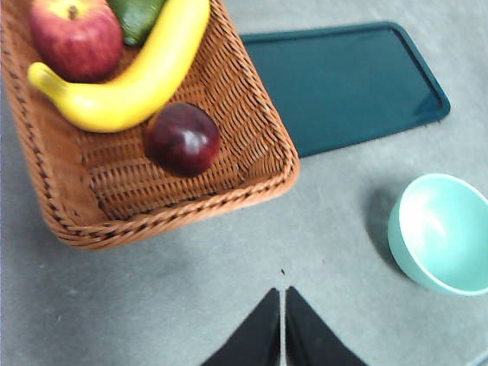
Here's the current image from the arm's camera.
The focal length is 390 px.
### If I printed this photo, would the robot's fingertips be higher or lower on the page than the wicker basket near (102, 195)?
lower

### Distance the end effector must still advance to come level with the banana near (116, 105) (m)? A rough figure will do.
~0.22 meters

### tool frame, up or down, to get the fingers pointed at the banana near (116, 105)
up

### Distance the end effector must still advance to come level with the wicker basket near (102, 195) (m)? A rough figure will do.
~0.21 meters

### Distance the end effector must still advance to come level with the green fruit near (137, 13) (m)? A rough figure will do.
~0.29 meters

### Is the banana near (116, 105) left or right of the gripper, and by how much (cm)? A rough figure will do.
13 centimeters to the left

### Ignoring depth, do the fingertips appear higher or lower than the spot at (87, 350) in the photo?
higher

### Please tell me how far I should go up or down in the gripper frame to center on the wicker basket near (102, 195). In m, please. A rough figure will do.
0.04 meters down

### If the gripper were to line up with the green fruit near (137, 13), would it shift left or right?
left

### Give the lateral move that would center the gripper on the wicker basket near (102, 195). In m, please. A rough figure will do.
0.15 meters to the left

